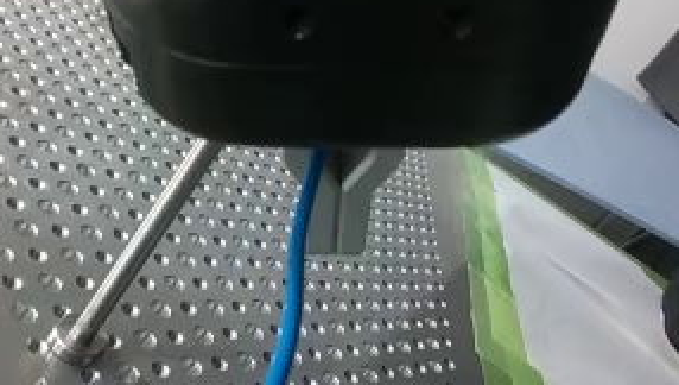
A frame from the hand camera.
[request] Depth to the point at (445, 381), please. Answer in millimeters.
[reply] 372 mm
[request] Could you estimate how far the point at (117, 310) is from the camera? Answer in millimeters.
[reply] 264 mm
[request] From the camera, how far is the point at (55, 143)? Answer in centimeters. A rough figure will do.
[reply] 33 cm
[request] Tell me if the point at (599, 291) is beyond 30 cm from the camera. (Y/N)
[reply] Y
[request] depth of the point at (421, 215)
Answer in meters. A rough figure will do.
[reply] 0.55 m
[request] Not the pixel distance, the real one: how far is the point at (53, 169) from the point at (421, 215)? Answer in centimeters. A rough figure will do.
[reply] 31 cm
